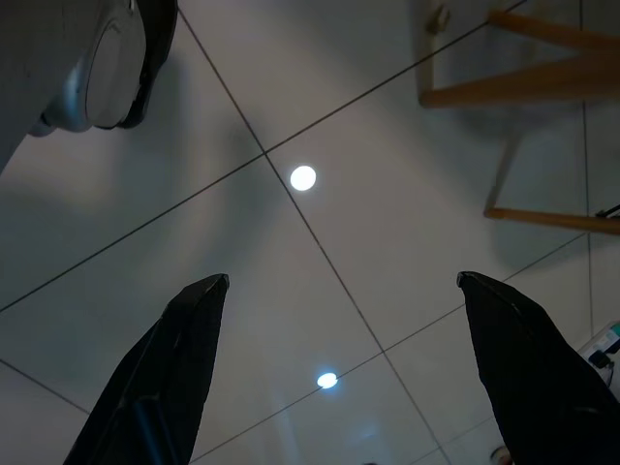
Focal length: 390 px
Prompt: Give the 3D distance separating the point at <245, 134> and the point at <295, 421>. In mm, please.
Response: 690 mm

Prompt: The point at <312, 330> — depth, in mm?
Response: 846 mm

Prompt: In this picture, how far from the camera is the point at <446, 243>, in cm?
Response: 84.0 cm

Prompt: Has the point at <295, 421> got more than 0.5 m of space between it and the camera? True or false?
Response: true

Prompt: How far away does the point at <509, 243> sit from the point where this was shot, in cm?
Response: 88.4 cm

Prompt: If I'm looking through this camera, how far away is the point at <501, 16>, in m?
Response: 0.628 m

